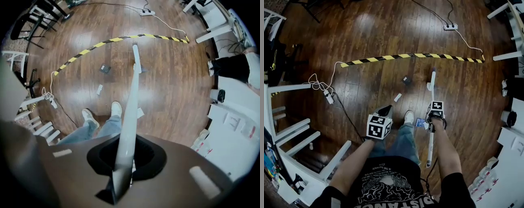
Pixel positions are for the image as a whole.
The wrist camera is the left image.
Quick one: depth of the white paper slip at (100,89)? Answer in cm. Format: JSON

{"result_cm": 57.0}

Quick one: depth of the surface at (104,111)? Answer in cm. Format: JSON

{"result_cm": 63.4}

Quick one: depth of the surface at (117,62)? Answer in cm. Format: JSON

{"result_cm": 50.7}

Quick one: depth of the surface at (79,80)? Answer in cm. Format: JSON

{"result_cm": 53.1}

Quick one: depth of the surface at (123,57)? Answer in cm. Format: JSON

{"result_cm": 49.7}

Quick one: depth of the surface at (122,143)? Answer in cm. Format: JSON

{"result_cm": 7.8}

